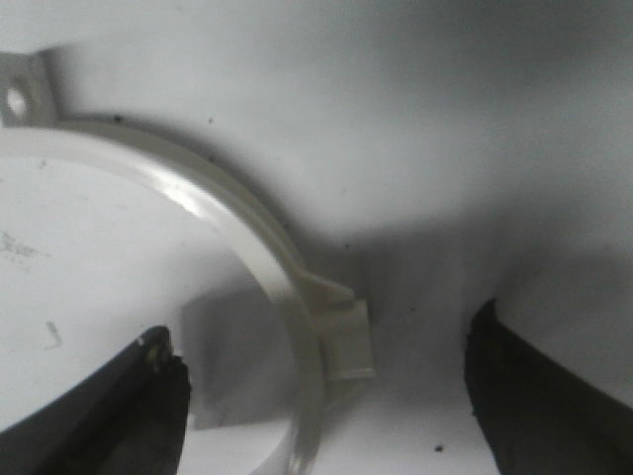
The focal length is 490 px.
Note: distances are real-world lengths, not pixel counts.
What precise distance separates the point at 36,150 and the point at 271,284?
56 millimetres

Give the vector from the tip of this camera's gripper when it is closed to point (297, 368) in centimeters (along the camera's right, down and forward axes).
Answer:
(-0.7, 0.1, -0.3)

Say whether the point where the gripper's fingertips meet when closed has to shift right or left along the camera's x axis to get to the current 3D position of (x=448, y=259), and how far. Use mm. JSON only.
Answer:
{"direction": "right", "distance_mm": 31}

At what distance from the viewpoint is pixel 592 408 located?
0.07 meters

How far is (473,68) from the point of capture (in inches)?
4.45

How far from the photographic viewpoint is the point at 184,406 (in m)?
0.12

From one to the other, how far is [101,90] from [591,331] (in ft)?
0.45

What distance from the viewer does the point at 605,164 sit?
4.61 inches

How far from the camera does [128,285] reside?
13.0cm

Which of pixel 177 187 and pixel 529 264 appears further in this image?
pixel 529 264

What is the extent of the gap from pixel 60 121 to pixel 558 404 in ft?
0.40

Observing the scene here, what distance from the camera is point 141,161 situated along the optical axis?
0.10 m

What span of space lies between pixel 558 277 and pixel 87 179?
121 millimetres

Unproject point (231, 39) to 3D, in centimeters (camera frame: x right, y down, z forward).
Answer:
(-1.9, -4.3, 11.3)

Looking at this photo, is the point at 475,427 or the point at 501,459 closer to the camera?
the point at 501,459

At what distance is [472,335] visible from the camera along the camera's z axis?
110mm

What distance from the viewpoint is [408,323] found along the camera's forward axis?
0.423 feet

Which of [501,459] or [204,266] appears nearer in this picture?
[501,459]

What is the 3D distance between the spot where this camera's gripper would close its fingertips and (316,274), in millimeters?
22

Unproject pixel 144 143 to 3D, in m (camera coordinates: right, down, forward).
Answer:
(-0.037, -0.018, 0.107)

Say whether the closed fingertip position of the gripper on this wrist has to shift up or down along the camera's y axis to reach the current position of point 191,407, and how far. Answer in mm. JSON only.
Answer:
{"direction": "down", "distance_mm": 19}

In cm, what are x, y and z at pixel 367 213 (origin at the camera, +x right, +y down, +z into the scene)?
(1.4, -0.3, 12.2)

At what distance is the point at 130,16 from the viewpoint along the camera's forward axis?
0.11 m

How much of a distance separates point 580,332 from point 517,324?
0.053ft

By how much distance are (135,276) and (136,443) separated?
1.93 inches
